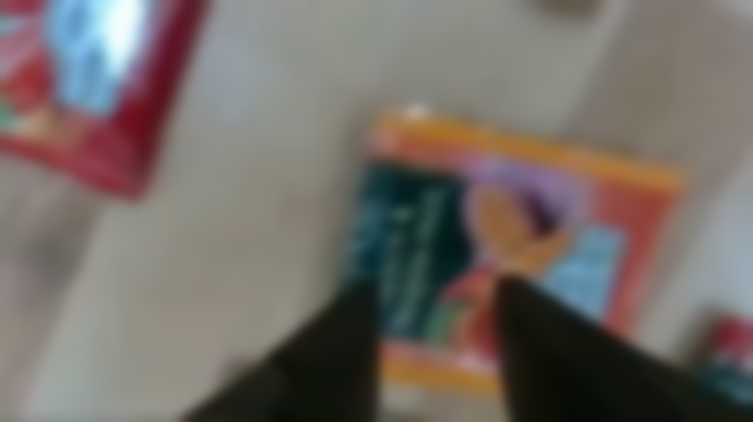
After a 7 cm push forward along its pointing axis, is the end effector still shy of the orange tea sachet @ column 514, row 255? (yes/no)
No.

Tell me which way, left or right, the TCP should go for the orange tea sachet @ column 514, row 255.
Pretty sure it's right.

